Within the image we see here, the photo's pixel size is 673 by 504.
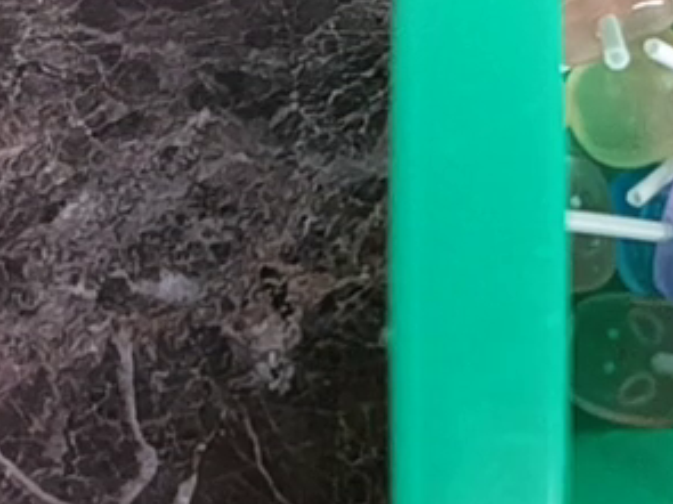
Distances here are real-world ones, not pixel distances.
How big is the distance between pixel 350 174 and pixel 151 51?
0.054 metres

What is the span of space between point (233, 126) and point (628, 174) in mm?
86

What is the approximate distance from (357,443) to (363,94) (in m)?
0.076

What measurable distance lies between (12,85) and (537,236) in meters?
0.152

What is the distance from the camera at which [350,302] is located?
0.547 ft

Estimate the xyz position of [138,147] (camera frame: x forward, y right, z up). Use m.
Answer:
(0.170, -0.044, 0.024)

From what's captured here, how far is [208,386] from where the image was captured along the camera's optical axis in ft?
0.539

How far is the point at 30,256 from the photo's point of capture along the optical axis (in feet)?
0.549

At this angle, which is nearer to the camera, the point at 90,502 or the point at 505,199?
the point at 505,199

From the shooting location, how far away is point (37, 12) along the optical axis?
17.4cm

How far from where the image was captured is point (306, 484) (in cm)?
16.2

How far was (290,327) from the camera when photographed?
166 mm

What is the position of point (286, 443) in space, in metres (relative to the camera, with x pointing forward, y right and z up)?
(0.163, -0.011, -0.040)

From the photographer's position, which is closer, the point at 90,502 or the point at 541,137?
the point at 541,137

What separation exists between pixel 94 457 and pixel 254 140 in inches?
3.03

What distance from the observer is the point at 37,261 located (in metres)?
0.167

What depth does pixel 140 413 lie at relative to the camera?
16.3cm

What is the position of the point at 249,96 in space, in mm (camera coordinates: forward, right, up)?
(172, -20, 34)

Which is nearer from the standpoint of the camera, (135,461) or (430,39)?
(430,39)

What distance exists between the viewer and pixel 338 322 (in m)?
0.166
